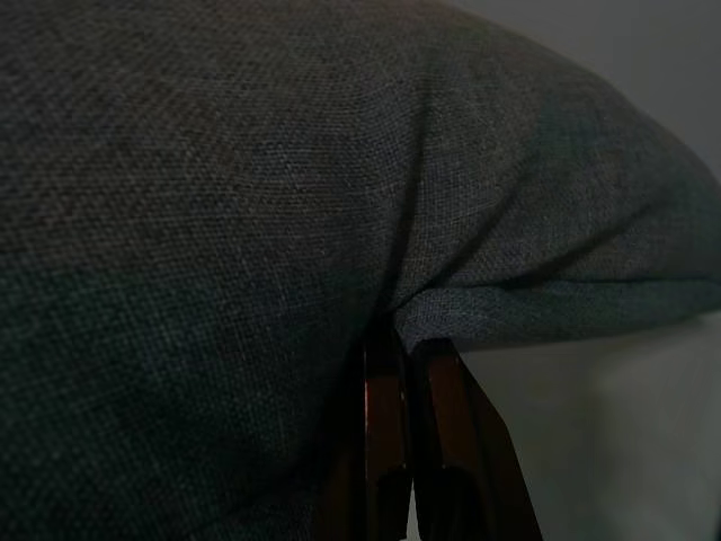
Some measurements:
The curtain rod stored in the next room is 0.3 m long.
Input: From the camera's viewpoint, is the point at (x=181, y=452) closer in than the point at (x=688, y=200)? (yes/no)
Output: Yes
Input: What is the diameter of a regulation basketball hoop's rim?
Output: About 46 cm (18 inches)
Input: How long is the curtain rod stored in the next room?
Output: 0.3 m
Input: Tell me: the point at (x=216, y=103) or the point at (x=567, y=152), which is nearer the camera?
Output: The point at (x=216, y=103)
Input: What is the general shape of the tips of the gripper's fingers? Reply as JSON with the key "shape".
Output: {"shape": "narrow and tapered"}
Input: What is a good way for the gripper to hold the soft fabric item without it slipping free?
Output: Pinch a thick fold firmly
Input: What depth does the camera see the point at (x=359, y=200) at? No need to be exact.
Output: 3 inches
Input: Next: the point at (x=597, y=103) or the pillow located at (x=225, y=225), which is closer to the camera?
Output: The pillow located at (x=225, y=225)
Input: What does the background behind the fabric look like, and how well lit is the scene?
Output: The background is a plain, pale grey surface, and the scene is dimly lit.
